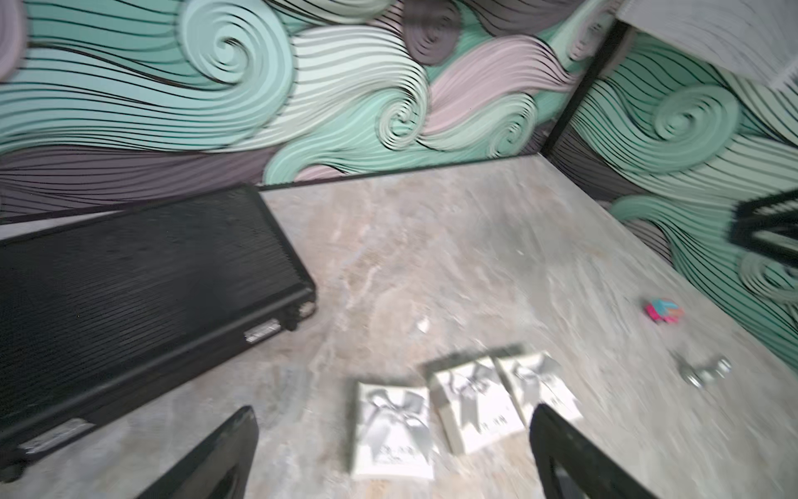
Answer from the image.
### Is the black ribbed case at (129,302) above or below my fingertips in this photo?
Above.

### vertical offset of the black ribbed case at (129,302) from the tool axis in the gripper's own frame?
0.075m down.

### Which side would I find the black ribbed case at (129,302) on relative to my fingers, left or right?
left

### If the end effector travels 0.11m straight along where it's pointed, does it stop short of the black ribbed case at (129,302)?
Yes.

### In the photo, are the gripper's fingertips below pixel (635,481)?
No.

